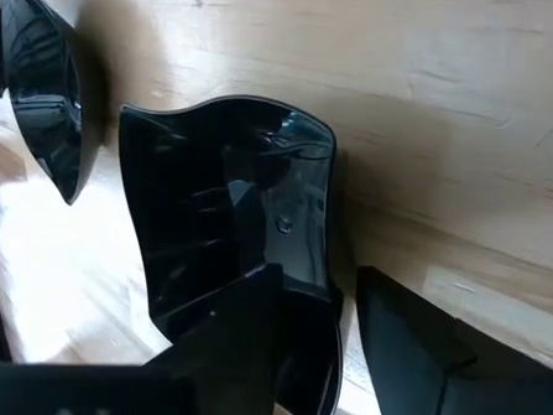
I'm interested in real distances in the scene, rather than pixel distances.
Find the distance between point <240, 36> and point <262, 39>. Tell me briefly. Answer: Roughly 0.4 inches in a straight line.
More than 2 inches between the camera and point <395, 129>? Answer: yes
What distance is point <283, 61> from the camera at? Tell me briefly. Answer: Approximately 5.1 inches.
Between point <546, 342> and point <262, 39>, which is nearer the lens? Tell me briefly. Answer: Point <546, 342>, it seems.
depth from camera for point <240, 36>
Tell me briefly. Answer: Maybe 5.5 inches.
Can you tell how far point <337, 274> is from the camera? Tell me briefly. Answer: 5.3 inches from the camera.
